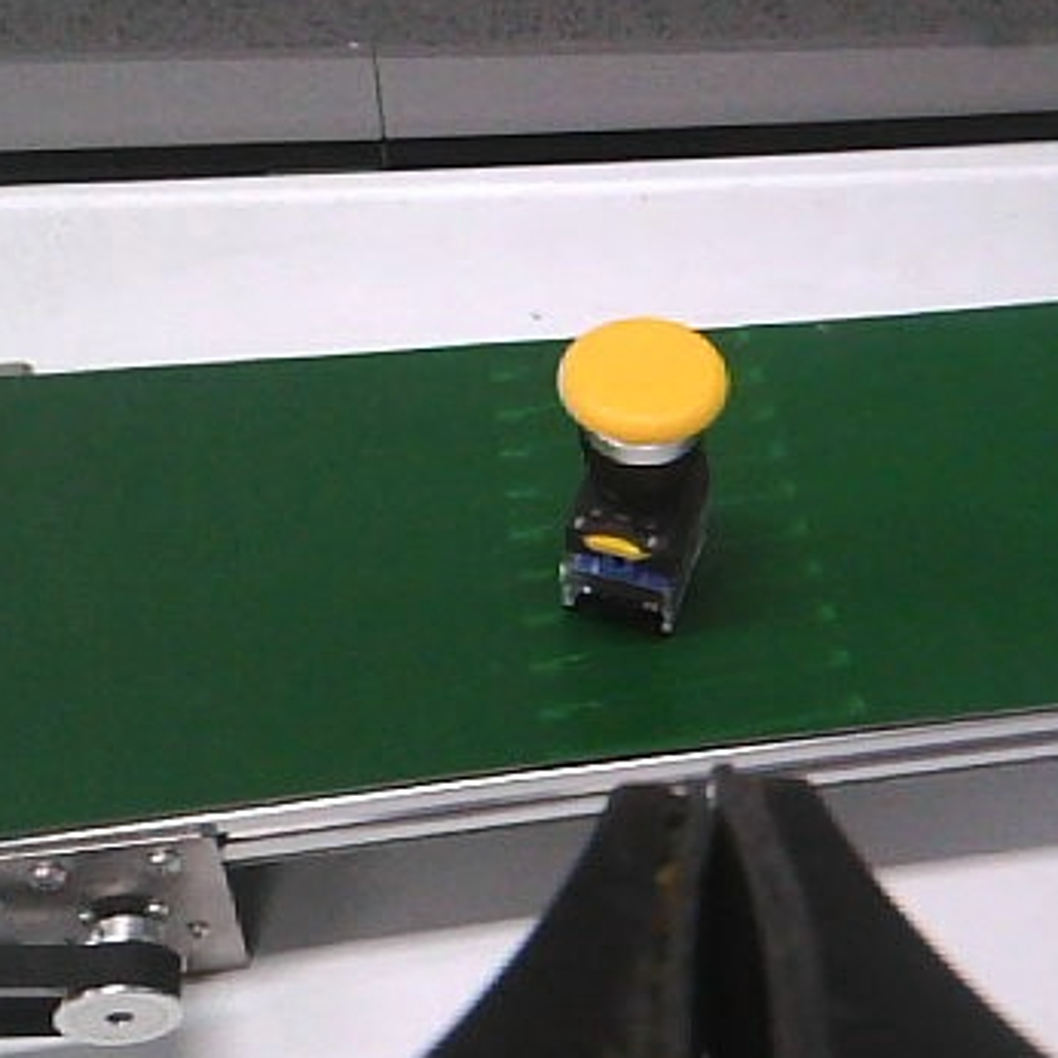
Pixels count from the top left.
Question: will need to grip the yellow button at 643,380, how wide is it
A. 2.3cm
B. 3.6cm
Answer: B

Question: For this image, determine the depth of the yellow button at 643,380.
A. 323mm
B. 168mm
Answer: A

